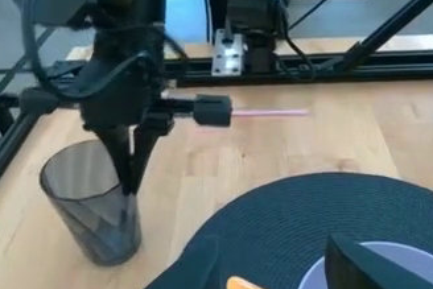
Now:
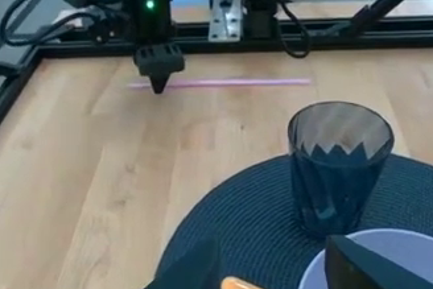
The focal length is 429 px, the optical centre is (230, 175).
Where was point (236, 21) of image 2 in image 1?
[238, 57]
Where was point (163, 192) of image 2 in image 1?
[170, 214]
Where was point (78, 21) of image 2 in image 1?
[89, 57]
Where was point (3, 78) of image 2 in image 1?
[19, 110]
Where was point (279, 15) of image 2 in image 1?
[278, 50]
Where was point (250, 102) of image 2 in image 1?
[251, 131]
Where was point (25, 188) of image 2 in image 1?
[41, 211]
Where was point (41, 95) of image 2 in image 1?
[55, 125]
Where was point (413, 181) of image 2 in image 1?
[404, 203]
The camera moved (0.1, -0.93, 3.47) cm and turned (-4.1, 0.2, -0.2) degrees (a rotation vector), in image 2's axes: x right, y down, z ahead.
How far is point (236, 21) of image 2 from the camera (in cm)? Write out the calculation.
Match in image 1: (238, 57)
Lens distortion: small
Without the rotation = (238, 57) rotated by (4.1, -0.2, 0.2) degrees = (237, 23)
Disparity in y = 23 - 21 = 2 px, too small to triangulate
Estimated depth: about 70.6 cm
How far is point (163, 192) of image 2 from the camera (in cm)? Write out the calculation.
Match in image 1: (170, 214)
Lens distortion: small
Without the rotation = (170, 214) rotated by (4.1, -0.2, 0.2) degrees = (169, 183)
Disparity in y = 183 - 192 = -9 px, too small to triangulate
Estimated depth: about 48.2 cm
